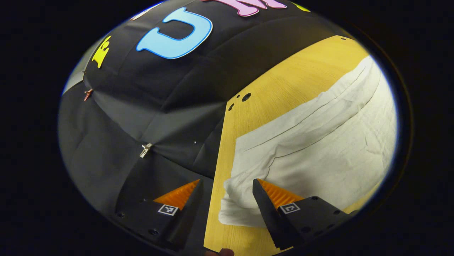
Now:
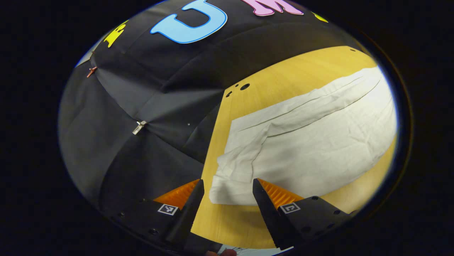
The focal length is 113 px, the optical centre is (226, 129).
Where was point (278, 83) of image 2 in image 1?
[281, 89]
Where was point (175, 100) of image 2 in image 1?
[177, 118]
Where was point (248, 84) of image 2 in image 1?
[249, 94]
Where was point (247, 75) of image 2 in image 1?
[246, 83]
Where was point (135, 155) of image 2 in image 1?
[145, 176]
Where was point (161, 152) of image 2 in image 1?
[171, 172]
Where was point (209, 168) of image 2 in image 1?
[217, 191]
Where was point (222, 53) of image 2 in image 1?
[215, 64]
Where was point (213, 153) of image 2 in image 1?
[220, 175]
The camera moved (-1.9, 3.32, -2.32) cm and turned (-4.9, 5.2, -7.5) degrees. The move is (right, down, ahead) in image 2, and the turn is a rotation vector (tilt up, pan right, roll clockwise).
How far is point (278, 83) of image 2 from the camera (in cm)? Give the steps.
Match in image 1: (281, 89)
Lens distortion: too large to triangulate
Estimated depth: about 31.7 cm
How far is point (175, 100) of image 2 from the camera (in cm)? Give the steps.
Match in image 1: (177, 118)
Lens distortion: too large to triangulate
Estimated depth: about 54.1 cm
